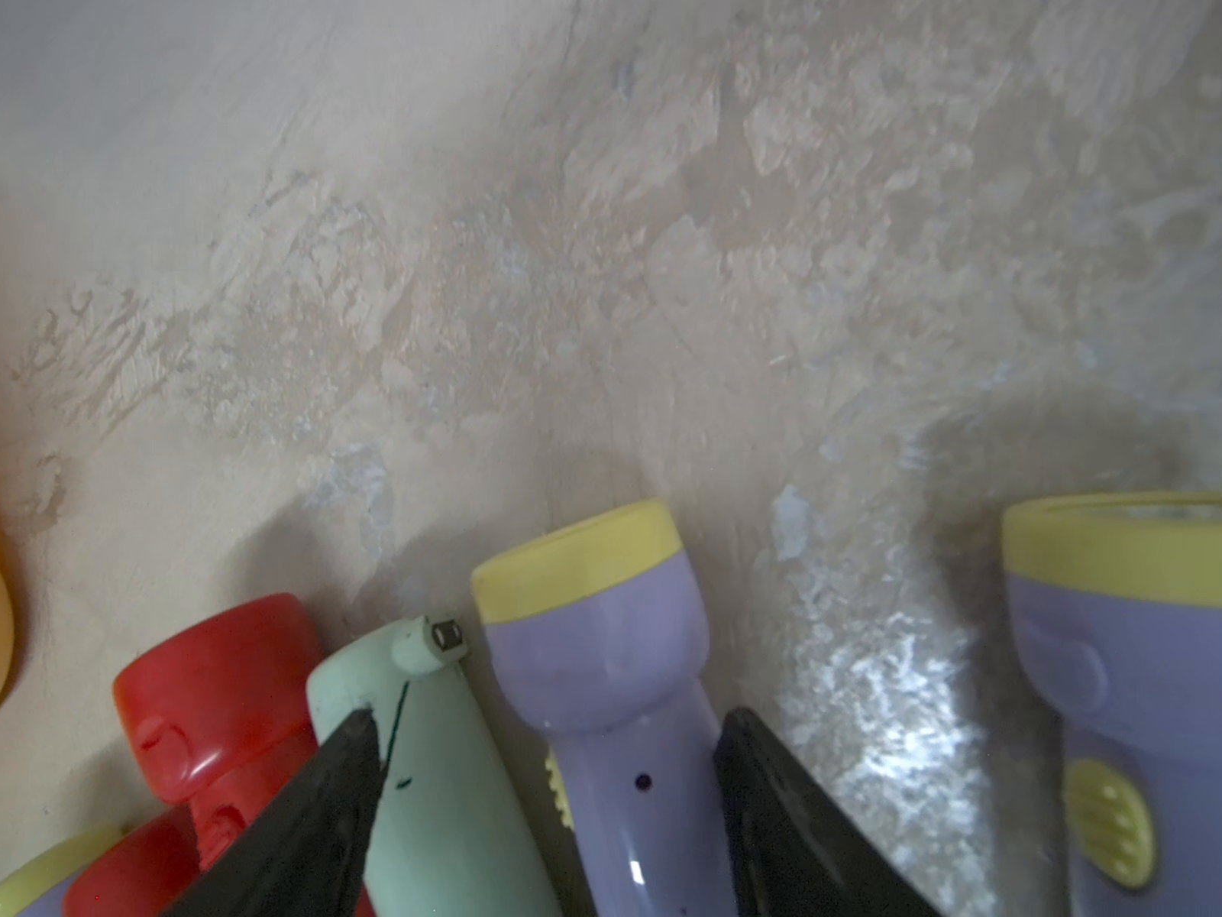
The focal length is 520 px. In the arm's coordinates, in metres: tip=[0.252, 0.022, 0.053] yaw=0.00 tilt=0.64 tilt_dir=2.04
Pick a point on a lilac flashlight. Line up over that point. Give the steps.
Lilac flashlight: pixel (606, 650)
Spot straight below the gripper: (557, 743)
Offset right in the picture ~ 0.010 m
Offset up in the picture ~ 0.017 m
Picture right, in the arm's axes = (cos(yaw), sin(yaw)) = (cos(0.00), sin(0.00)) = (1.000, 0.000)
Picture up, in the arm's axes = (-sin(yaw), cos(yaw)) = (0.000, 1.000)
Move = offset right * picture right + offset up * picture up = 0.010 * (1.000, 0.000) + 0.017 * (0.000, 1.000) = (0.010, 0.017) m
New position = tip + move = (0.252, 0.022) + (0.010, 0.017) = (0.262, 0.039) m
Length of the move = sqrt(0.010**2 + 0.017**2) = 0.01972 m
Lined up before the move (within 0.02 m)? 0.01972 < 0.02, so yes
